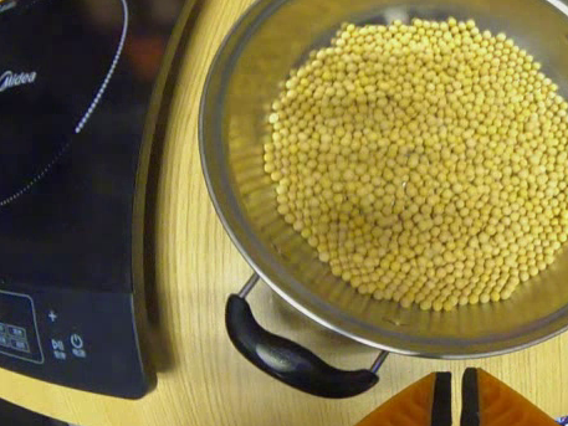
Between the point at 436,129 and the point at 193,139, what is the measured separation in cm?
15.1

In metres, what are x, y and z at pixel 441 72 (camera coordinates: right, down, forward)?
(0.095, -0.104, 0.226)

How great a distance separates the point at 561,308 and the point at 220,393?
203mm

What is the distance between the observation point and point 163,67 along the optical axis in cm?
22.2

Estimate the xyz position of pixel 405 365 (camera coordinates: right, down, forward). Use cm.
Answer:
(6.4, 10.1, 20.7)

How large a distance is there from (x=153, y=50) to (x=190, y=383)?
0.734ft

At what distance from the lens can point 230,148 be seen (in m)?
0.208

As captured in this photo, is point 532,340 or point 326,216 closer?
point 532,340

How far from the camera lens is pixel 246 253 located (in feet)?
0.583

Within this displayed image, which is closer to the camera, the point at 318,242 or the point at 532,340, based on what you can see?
the point at 532,340

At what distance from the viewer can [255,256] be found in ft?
0.589

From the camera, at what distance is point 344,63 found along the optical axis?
0.765 ft

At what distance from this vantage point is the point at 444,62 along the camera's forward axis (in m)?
0.226

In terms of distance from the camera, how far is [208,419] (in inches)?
8.61

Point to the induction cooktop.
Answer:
[50,168]

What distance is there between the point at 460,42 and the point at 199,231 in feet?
0.707

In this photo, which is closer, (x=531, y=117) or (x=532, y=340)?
(x=532, y=340)

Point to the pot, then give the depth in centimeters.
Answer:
[426,149], 21.9 centimeters

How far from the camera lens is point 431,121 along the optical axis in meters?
0.221
